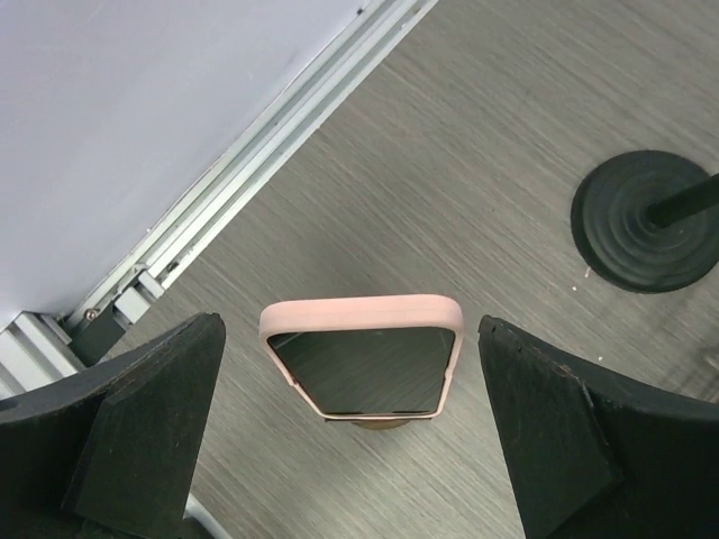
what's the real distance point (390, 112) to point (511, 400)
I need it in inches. Approx. 11.9 in.
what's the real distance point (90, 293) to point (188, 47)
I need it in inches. Approx. 9.5 in.
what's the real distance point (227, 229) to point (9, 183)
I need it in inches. Approx. 5.7 in.
